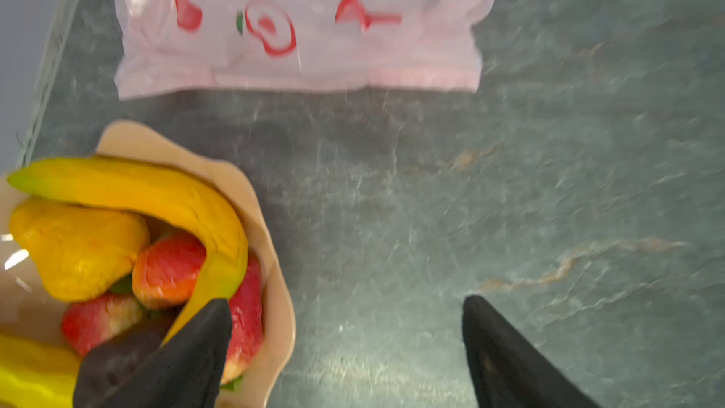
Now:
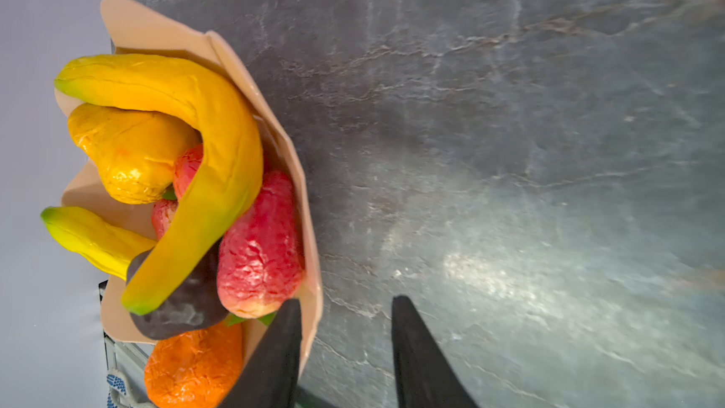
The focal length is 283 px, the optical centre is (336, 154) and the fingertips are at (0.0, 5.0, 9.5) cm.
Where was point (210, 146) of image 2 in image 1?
[217, 237]
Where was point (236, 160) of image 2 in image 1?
[240, 246]
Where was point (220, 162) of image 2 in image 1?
[229, 248]
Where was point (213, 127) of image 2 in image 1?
[217, 223]
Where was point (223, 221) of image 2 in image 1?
[233, 286]
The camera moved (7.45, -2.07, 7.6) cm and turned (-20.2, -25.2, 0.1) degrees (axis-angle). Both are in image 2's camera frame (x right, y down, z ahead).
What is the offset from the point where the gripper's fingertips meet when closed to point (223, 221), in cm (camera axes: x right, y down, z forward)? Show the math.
Same point in image 1: (233, 286)
Lens distortion: small
Corrected for the turn = (233, 286) rotated by (20.2, 25.2, -0.1) degrees = (366, 173)
Disparity in x = 366 - 223 = 143 px
Pixels from centre = 366 - 336 = 30 px
Depth = (focal length * move right - pixels from centre * move ahead) / disparity = (283 * 7.45 - 30 * 7.6) / 143 = (2108.35 - 228) / 143 = 1880.35 / 143 = 13.1 cm
Right of the camera ≈ -5.2 cm
Down from the camera ≈ 2.9 cm
From the fingertips = (right, down, depth) - fingertips = (-5.2, 2.9, 13.1) - (0.0, 5.0, 9.5) = (-5.2, -2.1, 3.6) cm
Is that point where the fingertips would close? no
